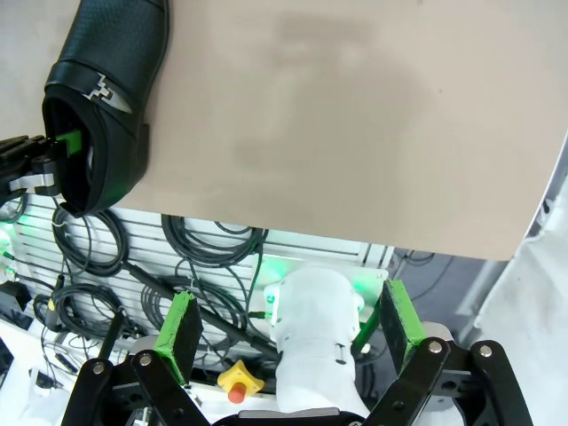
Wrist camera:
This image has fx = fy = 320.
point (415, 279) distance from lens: 152 cm
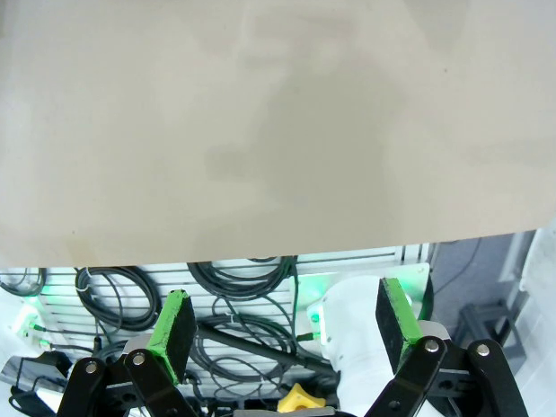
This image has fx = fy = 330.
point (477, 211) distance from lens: 31 cm
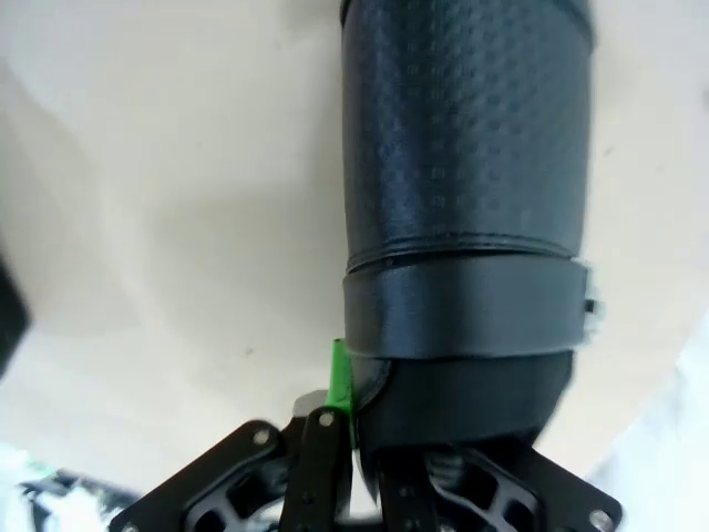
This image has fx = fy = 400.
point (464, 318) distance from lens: 8 cm
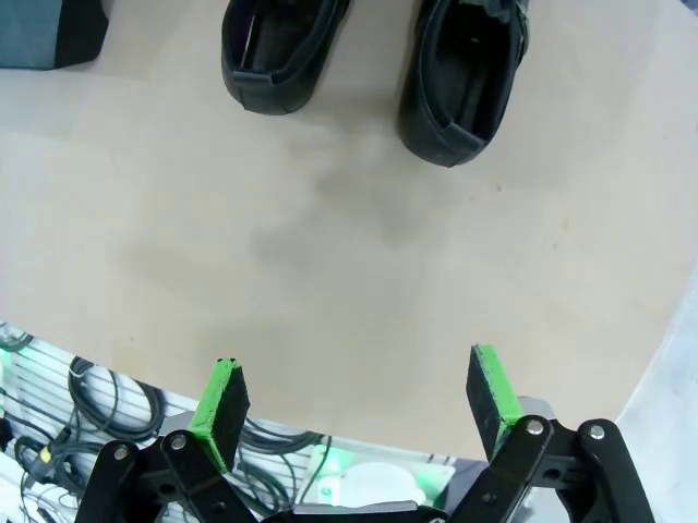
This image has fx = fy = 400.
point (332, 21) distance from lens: 21 cm
